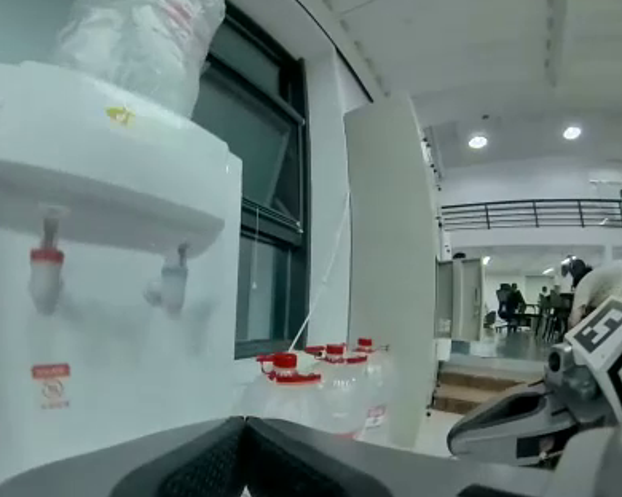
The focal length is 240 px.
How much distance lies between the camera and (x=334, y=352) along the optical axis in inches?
31.18

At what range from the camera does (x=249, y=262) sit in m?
1.47

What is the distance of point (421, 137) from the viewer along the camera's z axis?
4.252 ft

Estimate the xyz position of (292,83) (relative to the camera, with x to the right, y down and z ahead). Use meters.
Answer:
(-0.079, -1.300, 1.798)

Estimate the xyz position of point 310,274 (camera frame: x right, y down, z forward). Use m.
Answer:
(-0.002, 0.150, 1.411)

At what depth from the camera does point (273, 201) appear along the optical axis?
1556mm

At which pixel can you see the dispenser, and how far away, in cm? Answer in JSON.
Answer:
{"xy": [94, 317], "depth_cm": 15.4}

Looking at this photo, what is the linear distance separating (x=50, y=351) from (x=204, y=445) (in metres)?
0.18

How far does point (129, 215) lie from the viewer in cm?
18.5

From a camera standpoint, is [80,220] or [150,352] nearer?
[80,220]

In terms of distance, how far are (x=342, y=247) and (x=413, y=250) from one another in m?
0.37

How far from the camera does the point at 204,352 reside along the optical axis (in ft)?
0.79

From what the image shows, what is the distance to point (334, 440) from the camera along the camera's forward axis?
0.08 meters

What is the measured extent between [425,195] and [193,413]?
4.191ft

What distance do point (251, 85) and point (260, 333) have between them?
1494mm

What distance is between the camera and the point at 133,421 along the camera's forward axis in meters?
0.16

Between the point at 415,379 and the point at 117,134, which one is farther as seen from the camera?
the point at 415,379

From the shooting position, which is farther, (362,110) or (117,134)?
(362,110)
